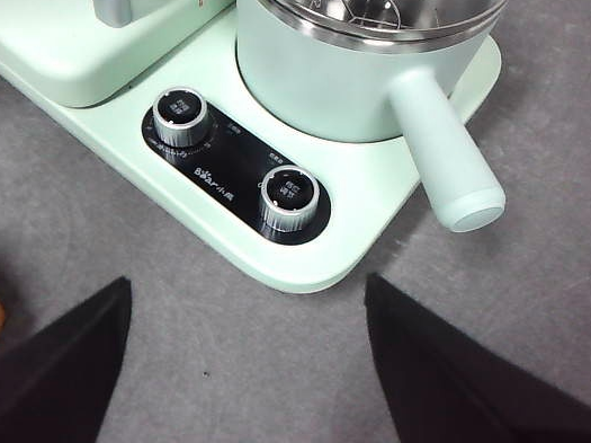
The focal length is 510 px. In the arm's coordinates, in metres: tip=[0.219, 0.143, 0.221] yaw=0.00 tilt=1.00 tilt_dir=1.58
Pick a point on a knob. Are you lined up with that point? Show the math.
Knob: pixel (289, 188)
Where the gripper would land if lowered vertically: (249, 434)
Gap right in the picture: about 0.023 m
Gap up in the picture: about 0.110 m
Picture right, in the arm's axes = (cos(yaw), sin(yaw)) = (cos(0.00), sin(0.00)) = (1.000, 0.000)
Picture up, in the arm's axes = (-sin(yaw), cos(yaw)) = (0.000, 1.000)
Move = gap right * picture right + gap up * picture up = 0.023 * (1.000, 0.000) + 0.110 * (0.000, 1.000) = (0.023, 0.110) m
New position = tip + move = (0.219, 0.143) + (0.023, 0.110) = (0.242, 0.253) m
Distance to move = sqrt(0.023^2 + 0.110^2) = 0.112 m
Lined up (within 0.02 m)? 0.112 >= 0.02, so no
